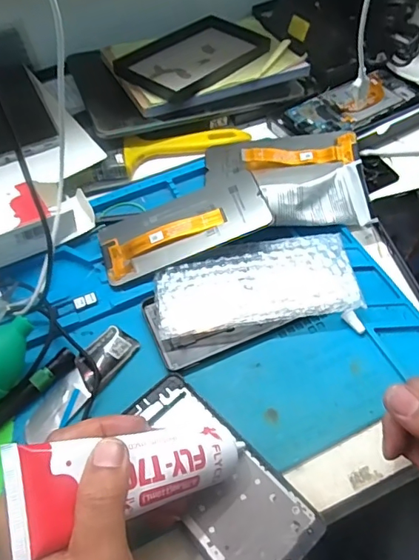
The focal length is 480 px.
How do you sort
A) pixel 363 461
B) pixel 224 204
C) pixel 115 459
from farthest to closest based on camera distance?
pixel 224 204 → pixel 363 461 → pixel 115 459

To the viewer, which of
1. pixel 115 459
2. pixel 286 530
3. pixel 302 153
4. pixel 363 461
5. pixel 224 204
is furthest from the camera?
pixel 302 153

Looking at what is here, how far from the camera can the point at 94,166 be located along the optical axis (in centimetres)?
50.9

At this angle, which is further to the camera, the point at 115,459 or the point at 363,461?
the point at 363,461

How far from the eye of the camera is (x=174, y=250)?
1.419 ft

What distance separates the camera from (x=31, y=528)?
0.23m

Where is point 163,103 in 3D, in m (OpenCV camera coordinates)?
(-0.049, -0.189, 0.526)

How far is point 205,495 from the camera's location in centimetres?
32.4

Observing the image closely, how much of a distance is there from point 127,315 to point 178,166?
0.628 ft

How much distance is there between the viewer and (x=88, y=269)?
450mm

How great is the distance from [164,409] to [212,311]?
92mm

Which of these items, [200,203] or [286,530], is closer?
[286,530]

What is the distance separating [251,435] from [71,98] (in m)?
0.45

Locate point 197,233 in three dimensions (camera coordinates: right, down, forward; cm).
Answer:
(-1.1, -4.2, 43.6)

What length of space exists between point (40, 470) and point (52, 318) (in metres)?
0.18

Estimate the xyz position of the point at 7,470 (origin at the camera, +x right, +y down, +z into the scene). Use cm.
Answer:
(-10.2, 9.6, 24.1)

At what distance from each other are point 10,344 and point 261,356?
0.20 m

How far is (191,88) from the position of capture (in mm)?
541

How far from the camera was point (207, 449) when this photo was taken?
0.30 meters

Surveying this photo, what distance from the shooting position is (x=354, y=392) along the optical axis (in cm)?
36.5

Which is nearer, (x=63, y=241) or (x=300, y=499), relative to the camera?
(x=300, y=499)

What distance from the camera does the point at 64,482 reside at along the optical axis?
9.78 inches

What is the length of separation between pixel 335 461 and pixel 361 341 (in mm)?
101
